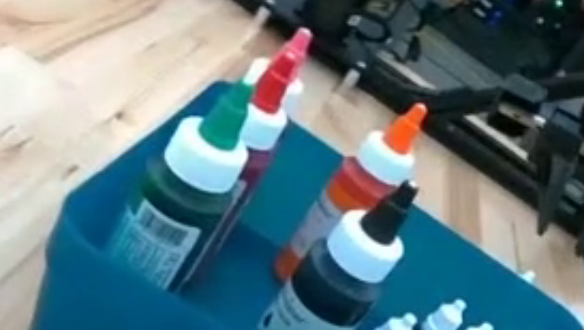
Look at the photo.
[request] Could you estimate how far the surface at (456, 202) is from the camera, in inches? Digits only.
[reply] 25
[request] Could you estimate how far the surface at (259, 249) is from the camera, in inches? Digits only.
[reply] 16
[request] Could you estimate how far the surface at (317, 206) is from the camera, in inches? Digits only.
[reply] 15
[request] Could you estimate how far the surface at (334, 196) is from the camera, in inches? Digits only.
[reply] 14
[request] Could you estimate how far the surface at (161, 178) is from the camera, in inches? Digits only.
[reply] 10
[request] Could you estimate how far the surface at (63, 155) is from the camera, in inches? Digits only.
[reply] 15
